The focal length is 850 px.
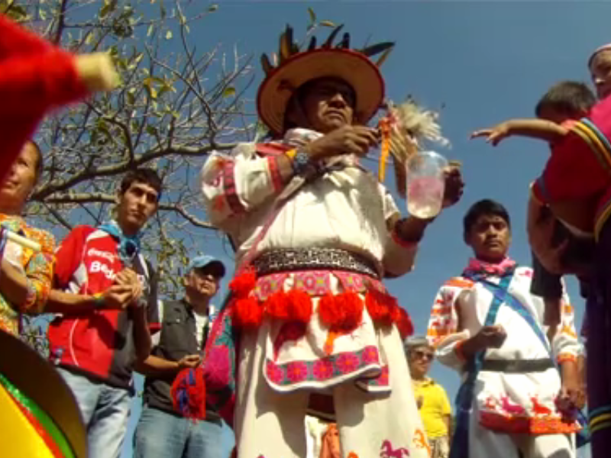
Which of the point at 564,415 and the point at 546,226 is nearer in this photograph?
the point at 546,226

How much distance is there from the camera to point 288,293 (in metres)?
2.56

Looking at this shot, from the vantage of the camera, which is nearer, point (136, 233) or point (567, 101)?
point (567, 101)

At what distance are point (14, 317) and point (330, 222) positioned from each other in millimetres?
1051

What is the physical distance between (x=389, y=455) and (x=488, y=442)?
1.46 meters

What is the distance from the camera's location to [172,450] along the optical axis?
4.24 meters

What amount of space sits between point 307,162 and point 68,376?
57.2 inches

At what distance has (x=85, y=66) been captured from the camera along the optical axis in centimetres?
78

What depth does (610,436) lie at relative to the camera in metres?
2.16

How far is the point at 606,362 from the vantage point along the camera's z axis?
7.29 ft

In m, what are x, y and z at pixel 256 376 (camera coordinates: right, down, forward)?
(-0.15, 0.45, 2.56)

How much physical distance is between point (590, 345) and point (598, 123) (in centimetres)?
60

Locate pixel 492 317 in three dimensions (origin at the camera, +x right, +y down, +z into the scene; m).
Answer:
(0.87, 0.41, 3.94)

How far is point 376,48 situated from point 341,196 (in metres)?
0.81

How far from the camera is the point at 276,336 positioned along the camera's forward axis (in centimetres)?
256

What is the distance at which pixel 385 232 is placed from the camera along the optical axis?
2.92 m

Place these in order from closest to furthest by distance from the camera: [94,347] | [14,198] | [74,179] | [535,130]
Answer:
1. [535,130]
2. [14,198]
3. [94,347]
4. [74,179]

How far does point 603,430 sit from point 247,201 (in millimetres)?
1257

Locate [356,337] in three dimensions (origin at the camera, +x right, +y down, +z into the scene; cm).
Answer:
(15, 32, 251)

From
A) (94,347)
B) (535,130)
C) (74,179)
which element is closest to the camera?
(535,130)

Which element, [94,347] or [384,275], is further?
[94,347]

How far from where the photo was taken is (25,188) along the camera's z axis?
9.24 ft

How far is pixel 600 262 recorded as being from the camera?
234 cm
